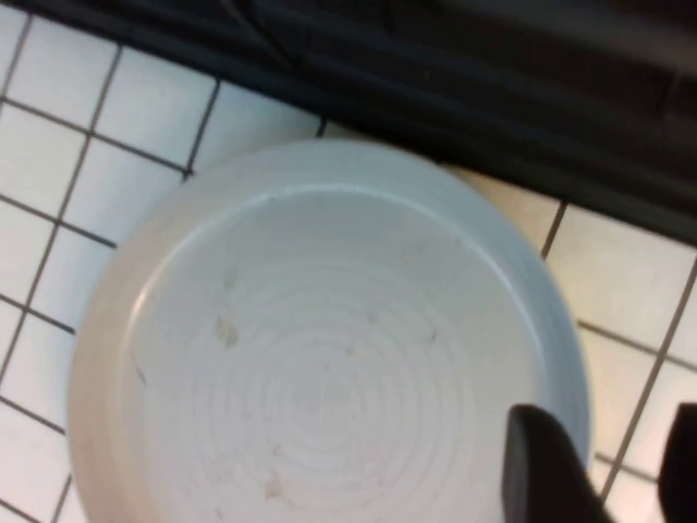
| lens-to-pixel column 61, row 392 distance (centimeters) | 29.7 |
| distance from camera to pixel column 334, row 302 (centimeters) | 26.1 |
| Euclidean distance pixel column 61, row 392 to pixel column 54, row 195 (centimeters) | 8.9 |
